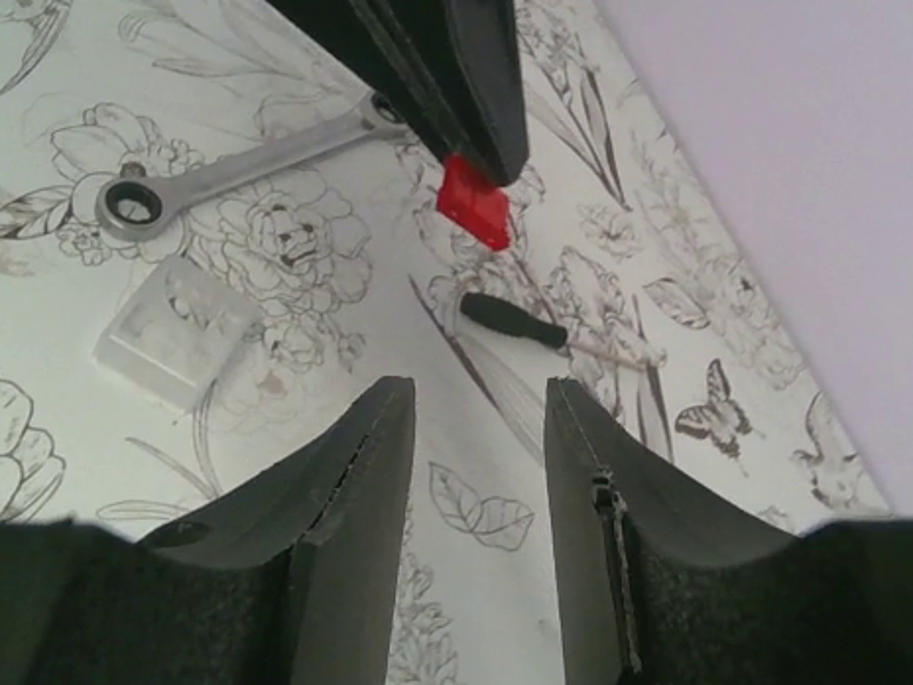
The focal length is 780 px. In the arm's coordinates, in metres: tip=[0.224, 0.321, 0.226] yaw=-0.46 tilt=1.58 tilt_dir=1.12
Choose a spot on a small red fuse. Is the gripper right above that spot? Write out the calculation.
Small red fuse: at (475, 199)
Going straight down, the gripper lands at: (154, 660)
Gap right in the image ≈ -0.010 m, ignoring height (the point only appears right of the landing spot because of the viewpoint)
Gap up in the image ≈ 0.030 m
Image right, in the arm's axes = (cos(yaw), sin(yaw)) = (cos(-0.46), sin(-0.46)) = (0.896, -0.444)
Image up, in the arm's axes = (-sin(yaw), cos(yaw)) = (0.444, 0.896)
Move = gap right · image right + gap up · image up = -0.010 · (0.896, -0.444) + 0.030 · (0.444, 0.896) = (0.004, 0.031) m
Target = tip + move = (0.224, 0.321) + (0.004, 0.031) = (0.228, 0.352) m
Distance to move = √(0.004² + 0.031²) = 0.031 m
Lined up (within 0.02 m)? 0.031 ≥ 0.02, so no
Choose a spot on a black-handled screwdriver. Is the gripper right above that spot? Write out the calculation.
Black-handled screwdriver: at (516, 319)
Going straight down, the gripper lands at: (154, 660)
Gap right in the image ≈ 0.156 m
Gap up in the image ≈ 0.220 m
Image right, in the arm's axes = (cos(yaw), sin(yaw)) = (cos(-0.46), sin(-0.46)) = (0.896, -0.444)
Image up, in the arm's axes = (-sin(yaw), cos(yaw)) = (0.444, 0.896)
Move = gap right · image right + gap up · image up = 0.156 · (0.896, -0.444) + 0.220 · (0.444, 0.896) = (0.237, 0.128) m
Target = tip + move = (0.224, 0.321) + (0.237, 0.128) = (0.461, 0.449) m
Distance to move = √(0.237² + 0.128²) = 0.269 m
Lined up (within 0.02 m)? 0.269 ≥ 0.02, so no
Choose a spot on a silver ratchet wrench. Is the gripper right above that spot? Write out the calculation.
Silver ratchet wrench: at (229, 182)
Going straight down, the gripper lands at: (154, 660)
Gap right in the image ≈ -0.030 m, ignoring height (the point only appears right of the landing spot because of the viewpoint)
Gap up in the image ≈ 0.241 m
Image right, in the arm's axes = (cos(yaw), sin(yaw)) = (cos(-0.46), sin(-0.46)) = (0.896, -0.444)
Image up, in the arm's axes = (-sin(yaw), cos(yaw)) = (0.444, 0.896)
Move = gap right · image right + gap up · image up = -0.030 · (0.896, -0.444) + 0.241 · (0.444, 0.896) = (0.080, 0.229) m
Target = tip + move = (0.224, 0.321) + (0.080, 0.229) = (0.304, 0.550) m
Distance to move = √(0.080² + 0.229²) = 0.243 m
Lined up (within 0.02 m)? 0.243 ≥ 0.02, so no
